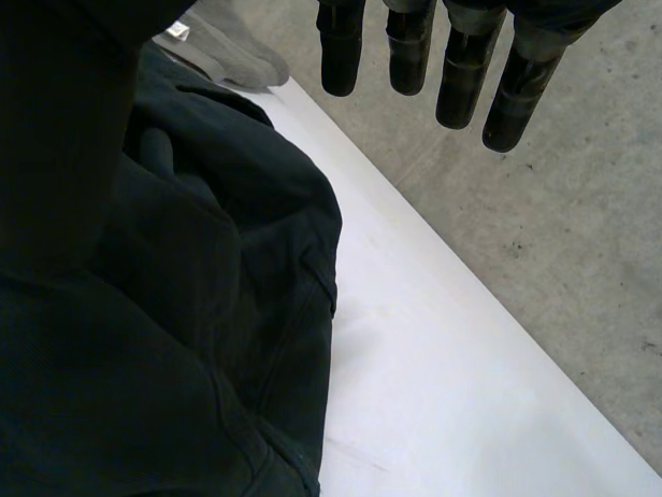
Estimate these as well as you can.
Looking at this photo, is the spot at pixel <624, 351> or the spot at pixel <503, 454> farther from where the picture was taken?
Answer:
the spot at pixel <624, 351>
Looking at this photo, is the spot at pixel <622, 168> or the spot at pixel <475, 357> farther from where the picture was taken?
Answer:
the spot at pixel <622, 168>
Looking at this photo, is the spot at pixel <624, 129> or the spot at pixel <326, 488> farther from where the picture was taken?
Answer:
the spot at pixel <624, 129>
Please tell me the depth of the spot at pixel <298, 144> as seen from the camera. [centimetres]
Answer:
53.5 cm
